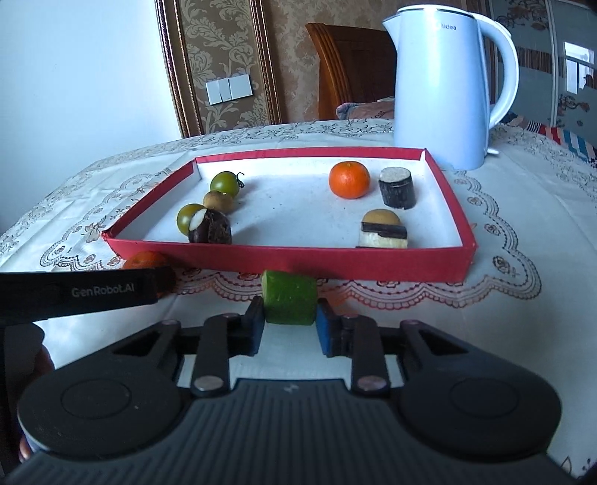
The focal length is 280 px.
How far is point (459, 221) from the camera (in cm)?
19.0
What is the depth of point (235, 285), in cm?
20.8
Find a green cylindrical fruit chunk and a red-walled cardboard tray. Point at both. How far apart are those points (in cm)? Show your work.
Green cylindrical fruit chunk: pixel (289, 302), depth ≈ 13.5 cm
Red-walled cardboard tray: pixel (283, 259), depth ≈ 19.1 cm
Offset in the image plane ≈ 1.7 cm
Depth offset = 19.1 - 13.5 = 5.6 cm
Distance = sqrt(offset in the image plane^2 + depth offset^2) = sqrt(1.7^2 + 5.6^2) = 5.9 cm
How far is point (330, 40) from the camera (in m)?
1.03
